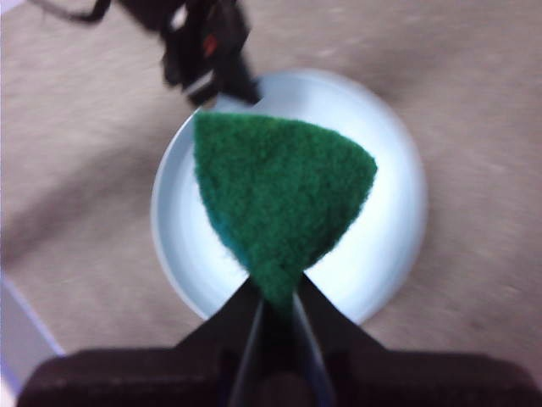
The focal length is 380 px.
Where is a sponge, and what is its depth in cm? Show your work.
Pixel: (284, 184)
Endpoints: (194, 141), (336, 241)
Span in pixels = √((336 − 194)² + (241 − 141)²) = 174 px
Actual span ≈ 5.5 cm
Distance from the camera = focal length × actual span ÷ span in pixels = 380 × 5.5 ÷ 174 = 12.0 cm
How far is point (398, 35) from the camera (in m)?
0.501
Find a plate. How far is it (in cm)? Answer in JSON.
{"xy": [360, 275], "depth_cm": 34.4}
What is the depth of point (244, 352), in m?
0.077
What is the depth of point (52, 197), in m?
0.427
